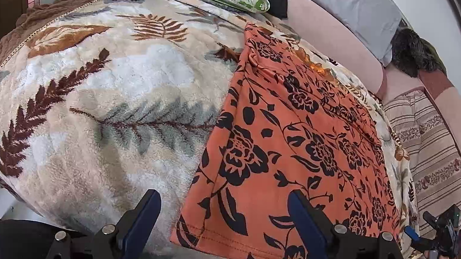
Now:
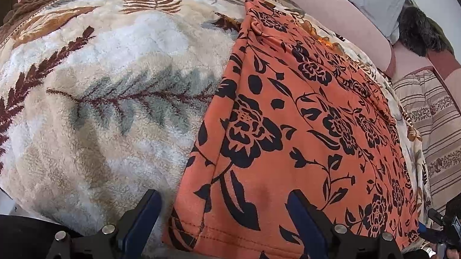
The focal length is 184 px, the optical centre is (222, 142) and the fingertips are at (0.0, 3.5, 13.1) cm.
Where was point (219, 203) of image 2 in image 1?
[216, 212]
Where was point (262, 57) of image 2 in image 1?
[256, 89]
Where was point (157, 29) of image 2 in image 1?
[166, 61]
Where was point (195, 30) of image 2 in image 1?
[200, 63]
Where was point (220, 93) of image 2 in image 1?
[219, 125]
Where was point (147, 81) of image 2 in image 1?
[160, 111]
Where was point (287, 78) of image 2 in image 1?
[277, 109]
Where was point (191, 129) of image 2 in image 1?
[195, 153]
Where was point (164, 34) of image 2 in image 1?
[173, 66]
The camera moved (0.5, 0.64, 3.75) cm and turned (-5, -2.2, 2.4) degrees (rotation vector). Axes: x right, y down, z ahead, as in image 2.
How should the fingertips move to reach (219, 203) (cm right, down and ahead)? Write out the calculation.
Same point in image 1: (216, 212)
Lens distortion: small
Without the rotation = (216, 212) rotated by (5, 2.2, -2.4) degrees = (226, 194)
Parallax in y = 194 - 203 = -9 px, too small to triangulate
Estimated depth ≈ 12.3 cm
Right of the camera = (x - centre x) × depth / focal length = (219 - 222) × 12.3 / 184 = -0.2 cm
Down from the camera = (y - centre y) × depth / focal length = (203 - 142) × 12.3 / 184 = 4.1 cm
Offset = (right, down, depth) - fingertips = (-0.2, 4.1, 12.3) - (0.0, 3.5, 13.1) = (-0.2, 0.6, -0.8) cm
Between the fingers? yes
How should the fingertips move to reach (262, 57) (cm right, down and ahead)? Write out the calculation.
Same point in image 1: (256, 89)
Lens distortion: too large to triangulate
Estimated depth ≈ 21.3 cm
Right of the camera ≈ 5.0 cm
Down from the camera ≈ -10.8 cm
Offset = (right, down, depth) - fingertips = (5.0, -10.8, 21.3) - (0.0, 3.5, 13.1) = (5.0, -14.3, 8.2) cm
Between the fingers? no
